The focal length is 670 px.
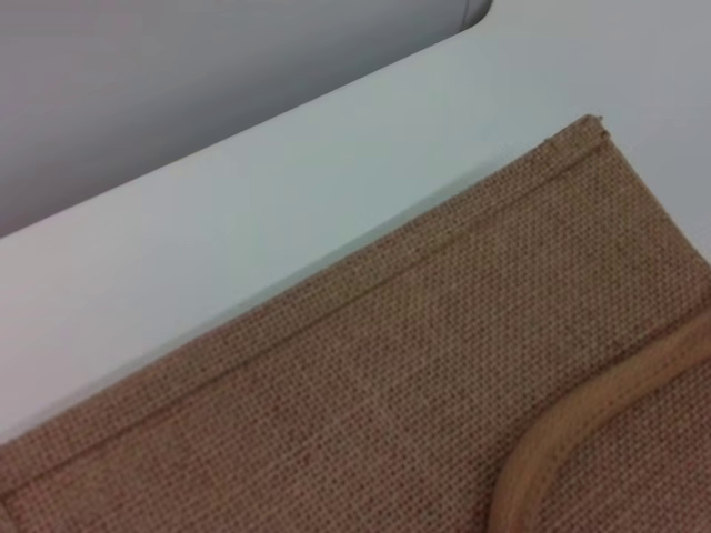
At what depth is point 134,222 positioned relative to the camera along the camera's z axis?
282 mm

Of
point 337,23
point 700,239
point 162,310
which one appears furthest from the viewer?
point 337,23

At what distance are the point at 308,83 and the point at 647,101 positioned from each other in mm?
178

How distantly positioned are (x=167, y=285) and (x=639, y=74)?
275 millimetres

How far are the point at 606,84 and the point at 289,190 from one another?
0.186 m

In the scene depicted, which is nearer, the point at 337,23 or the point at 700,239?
the point at 700,239

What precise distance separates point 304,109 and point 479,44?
0.368 feet

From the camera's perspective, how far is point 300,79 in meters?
0.353

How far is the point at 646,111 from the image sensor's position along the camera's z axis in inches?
13.85

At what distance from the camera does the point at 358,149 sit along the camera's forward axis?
1.047 feet

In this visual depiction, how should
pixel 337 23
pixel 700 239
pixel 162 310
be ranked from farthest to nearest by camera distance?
pixel 337 23 → pixel 700 239 → pixel 162 310

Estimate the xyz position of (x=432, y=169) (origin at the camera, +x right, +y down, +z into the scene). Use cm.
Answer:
(3.9, -4.7, 31.5)

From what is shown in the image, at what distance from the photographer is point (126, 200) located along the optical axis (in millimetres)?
288

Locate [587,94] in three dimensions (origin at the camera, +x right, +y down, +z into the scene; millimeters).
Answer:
(125, -91, 356)

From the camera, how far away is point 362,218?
29.3 centimetres

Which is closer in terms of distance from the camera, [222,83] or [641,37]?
[222,83]

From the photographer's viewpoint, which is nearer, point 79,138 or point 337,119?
point 79,138

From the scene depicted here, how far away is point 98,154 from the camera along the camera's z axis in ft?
0.987

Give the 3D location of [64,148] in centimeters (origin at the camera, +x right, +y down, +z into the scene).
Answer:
(-11.9, -5.1, 28.7)

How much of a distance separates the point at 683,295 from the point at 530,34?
0.631ft

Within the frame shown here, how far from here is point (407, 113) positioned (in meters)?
0.336

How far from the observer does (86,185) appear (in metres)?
0.309
